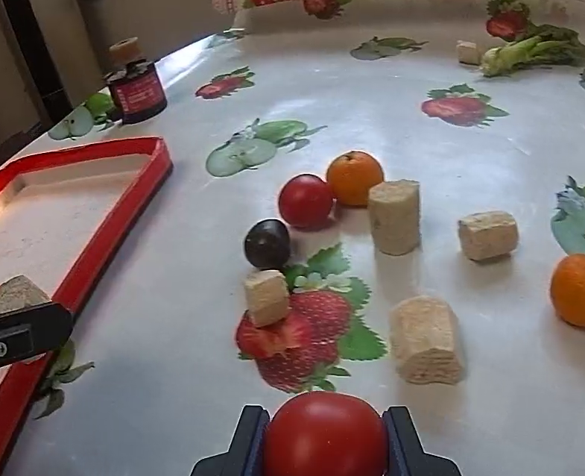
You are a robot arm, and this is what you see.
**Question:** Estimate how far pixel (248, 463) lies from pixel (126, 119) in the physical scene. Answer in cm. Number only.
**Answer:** 46.7

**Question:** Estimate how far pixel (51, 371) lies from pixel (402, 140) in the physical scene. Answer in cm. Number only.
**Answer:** 28.7

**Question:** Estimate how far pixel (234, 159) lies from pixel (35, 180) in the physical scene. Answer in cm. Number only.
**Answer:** 22.0

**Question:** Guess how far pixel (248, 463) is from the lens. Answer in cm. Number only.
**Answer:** 8.9

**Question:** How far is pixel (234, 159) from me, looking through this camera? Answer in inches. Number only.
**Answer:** 14.3

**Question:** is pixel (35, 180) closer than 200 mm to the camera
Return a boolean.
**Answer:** False

